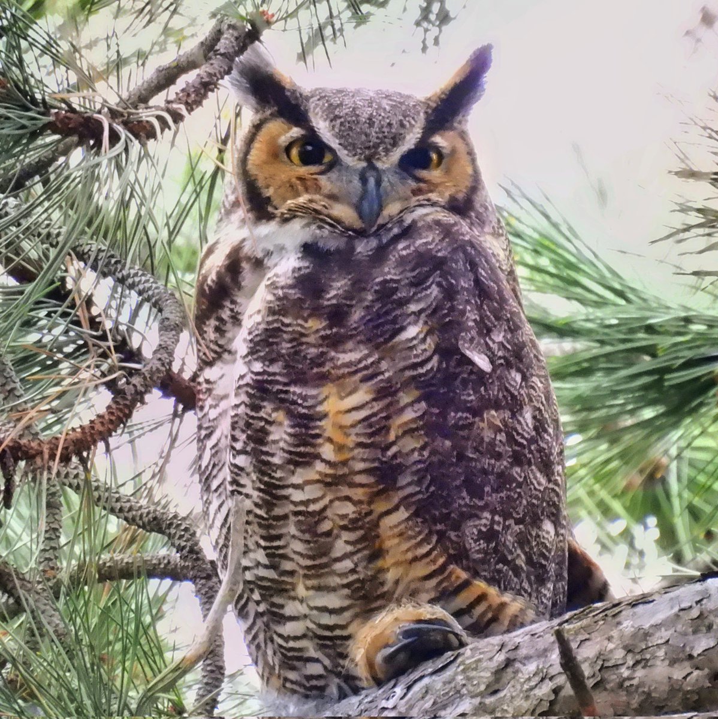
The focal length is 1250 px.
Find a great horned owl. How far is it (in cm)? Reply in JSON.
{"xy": [372, 393], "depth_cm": 84.5}
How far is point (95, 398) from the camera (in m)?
0.898
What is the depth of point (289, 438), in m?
0.849
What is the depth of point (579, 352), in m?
0.931
